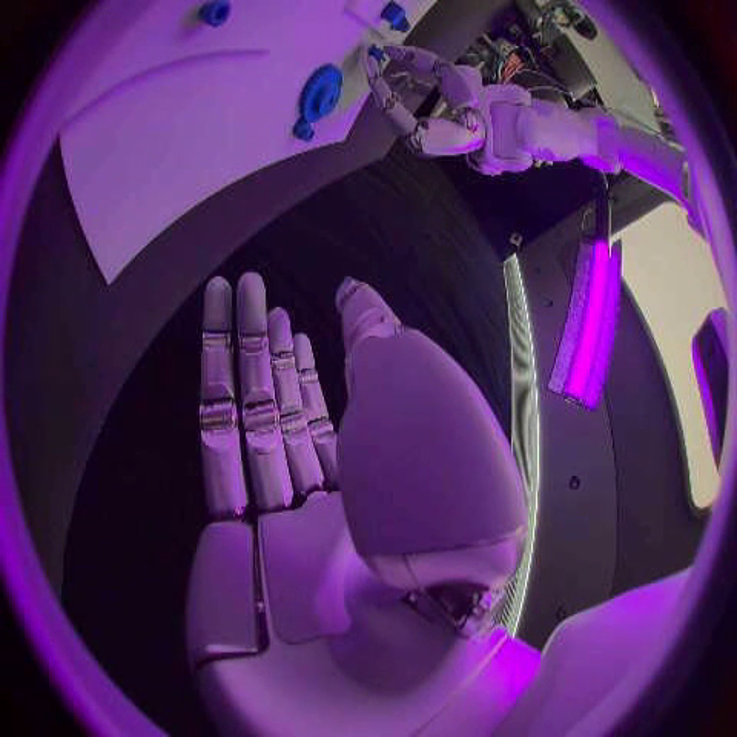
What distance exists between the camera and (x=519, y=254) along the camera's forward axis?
7.421 ft

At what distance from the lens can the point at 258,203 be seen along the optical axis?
0.767 ft

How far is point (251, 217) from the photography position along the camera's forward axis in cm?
23.9

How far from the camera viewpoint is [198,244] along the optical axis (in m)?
0.172

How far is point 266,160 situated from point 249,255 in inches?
5.40

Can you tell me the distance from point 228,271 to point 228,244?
3.7cm

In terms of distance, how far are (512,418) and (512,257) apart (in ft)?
6.471

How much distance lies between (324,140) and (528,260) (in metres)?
3.012

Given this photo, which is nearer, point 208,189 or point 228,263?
point 208,189

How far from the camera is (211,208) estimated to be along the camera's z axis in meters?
0.154

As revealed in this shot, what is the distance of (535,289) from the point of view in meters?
1.903

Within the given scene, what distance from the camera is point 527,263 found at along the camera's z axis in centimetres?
210.7

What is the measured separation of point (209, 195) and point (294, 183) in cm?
18.1

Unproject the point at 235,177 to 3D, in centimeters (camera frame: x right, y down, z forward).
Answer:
(-13.5, -15.9, 15.7)

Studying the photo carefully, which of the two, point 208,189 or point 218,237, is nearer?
point 208,189

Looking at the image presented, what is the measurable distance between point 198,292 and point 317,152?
0.252 m

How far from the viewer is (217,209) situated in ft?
0.539

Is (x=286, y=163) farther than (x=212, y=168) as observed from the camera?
Yes

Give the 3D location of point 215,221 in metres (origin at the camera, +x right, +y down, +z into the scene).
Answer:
(-0.168, -0.130, 0.175)

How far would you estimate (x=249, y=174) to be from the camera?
172 millimetres

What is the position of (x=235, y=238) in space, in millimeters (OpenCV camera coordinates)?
(-183, -145, 239)
